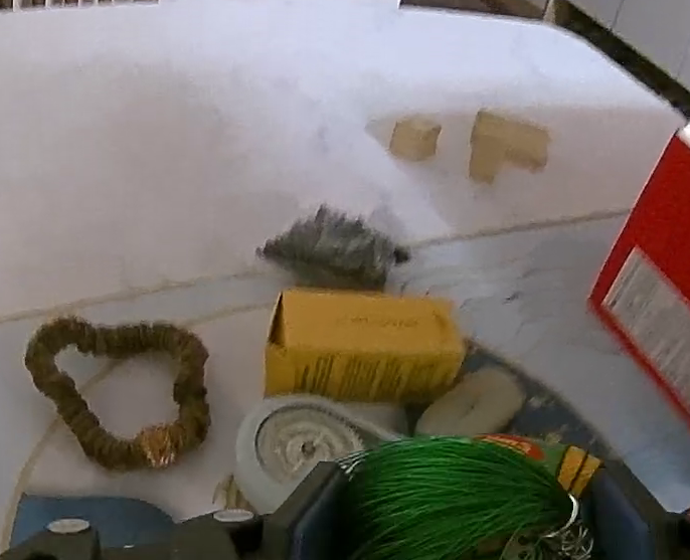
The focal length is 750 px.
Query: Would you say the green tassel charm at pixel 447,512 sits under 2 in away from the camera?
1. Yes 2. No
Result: 2
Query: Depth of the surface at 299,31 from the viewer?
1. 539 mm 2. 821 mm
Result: 1
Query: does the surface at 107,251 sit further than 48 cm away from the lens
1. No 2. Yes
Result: 1
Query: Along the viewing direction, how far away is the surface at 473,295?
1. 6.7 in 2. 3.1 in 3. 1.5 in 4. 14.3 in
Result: 4
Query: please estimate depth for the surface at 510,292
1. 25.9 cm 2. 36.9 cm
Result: 2
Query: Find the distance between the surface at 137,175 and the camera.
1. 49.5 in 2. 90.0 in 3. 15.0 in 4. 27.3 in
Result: 3
